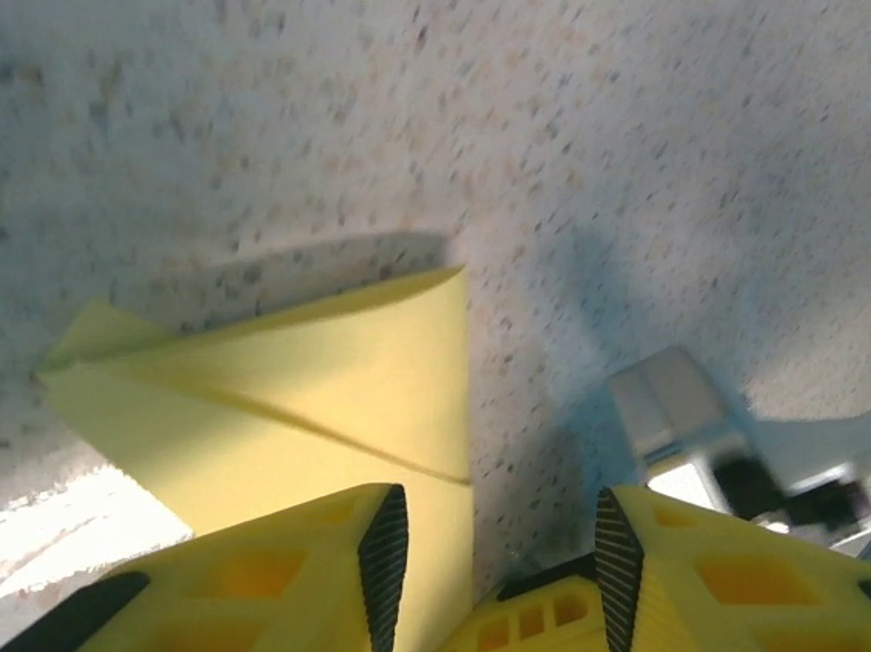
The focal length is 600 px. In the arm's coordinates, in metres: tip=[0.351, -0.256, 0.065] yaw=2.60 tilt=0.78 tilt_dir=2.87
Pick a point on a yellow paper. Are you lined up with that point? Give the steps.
Yellow paper: pixel (265, 415)
Going straight down, the gripper lands at: (337, 401)
Offset right in the image ≈ -0.016 m
Offset up in the image ≈ 0.002 m
Image right, in the arm's axes = (cos(yaw), sin(yaw)) = (cos(2.60), sin(2.60)) = (-0.857, 0.516)
Image up, in the arm's axes = (-sin(yaw), cos(yaw)) = (-0.516, -0.857)
Move = offset right × image right + offset up × image up = -0.016 × (-0.857, 0.516) + 0.002 × (-0.516, -0.857) = (0.013, -0.010) m
Target = tip + move = (0.351, -0.256) + (0.013, -0.010) = (0.364, -0.266) m
Distance to move = √(0.013² + (-0.010)²) = 0.016 m
Lined up (within 0.02 m)? 0.016 < 0.02, so yes
